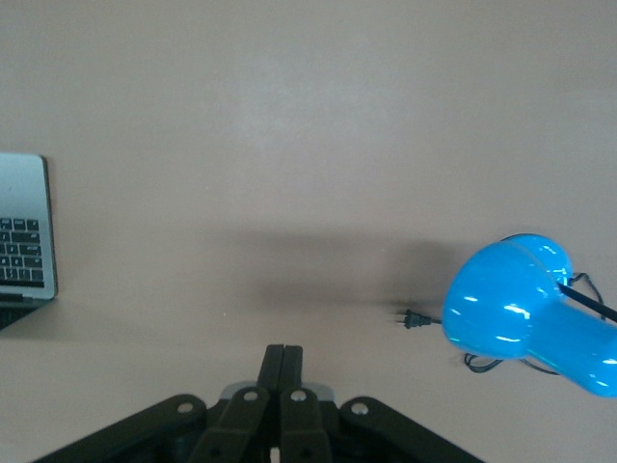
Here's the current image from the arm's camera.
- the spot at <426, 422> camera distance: 60 centimeters
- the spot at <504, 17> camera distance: 48 centimeters
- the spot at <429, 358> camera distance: 58 centimeters
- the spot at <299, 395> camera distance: 12 centimeters
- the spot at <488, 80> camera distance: 50 centimeters
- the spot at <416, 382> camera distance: 59 centimeters
